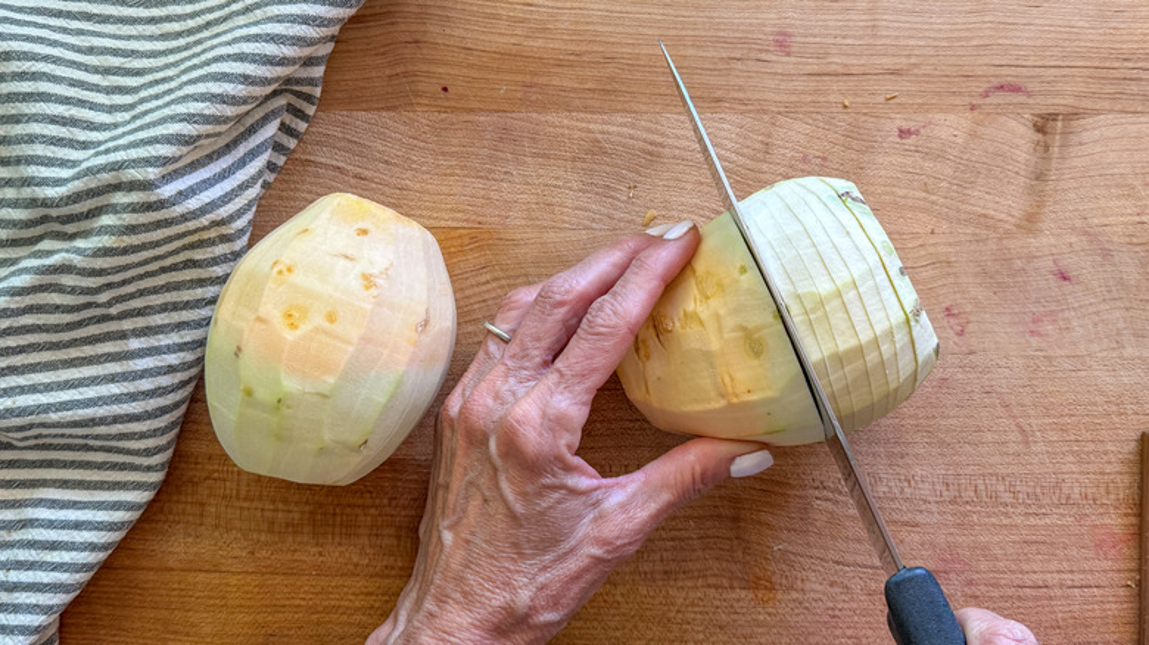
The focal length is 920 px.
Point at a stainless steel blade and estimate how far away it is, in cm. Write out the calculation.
Location: (800, 351)
Endpoints: (659, 41), (893, 572)
Size in the image = √((893 - 659)² + (572 - 41)²) = 580 px
Real size ≈ 19.4 cm
Depth = focal length × real size / size in the image = 920 × 19.4 / 580 = 30.8 cm
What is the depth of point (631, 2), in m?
0.403
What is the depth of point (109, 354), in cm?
37.2
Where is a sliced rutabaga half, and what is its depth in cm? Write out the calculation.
Location: (746, 333)
Endpoints: (631, 398), (902, 265)
Size in the image = √((902 - 631)² + (398 - 265)²) = 302 px
Real size ≈ 10.4 cm
Depth = focal length × real size / size in the image = 920 × 10.4 / 302 = 31.7 cm
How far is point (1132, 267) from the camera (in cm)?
39.3
